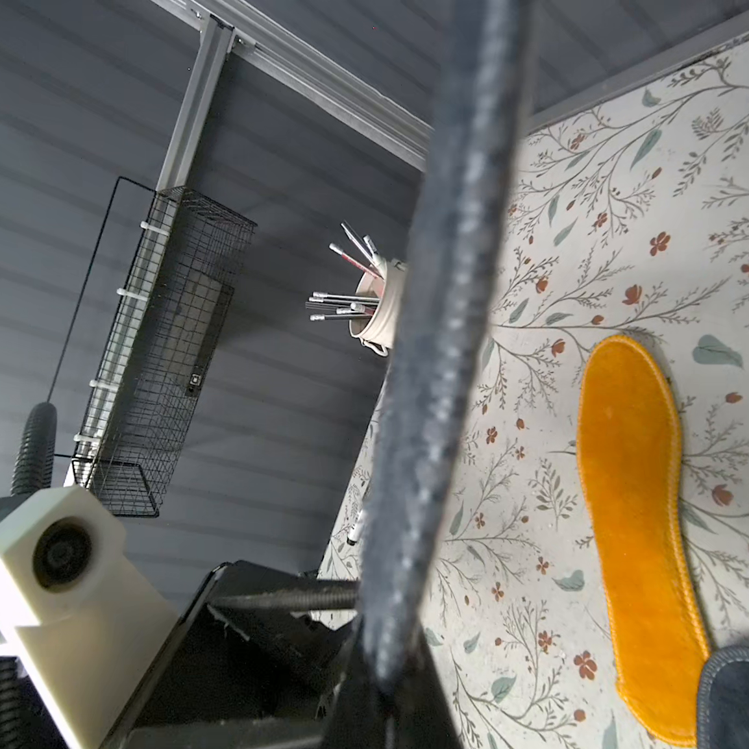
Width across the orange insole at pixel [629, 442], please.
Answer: roughly 5.2 cm
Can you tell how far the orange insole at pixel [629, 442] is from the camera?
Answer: Around 30.3 cm.
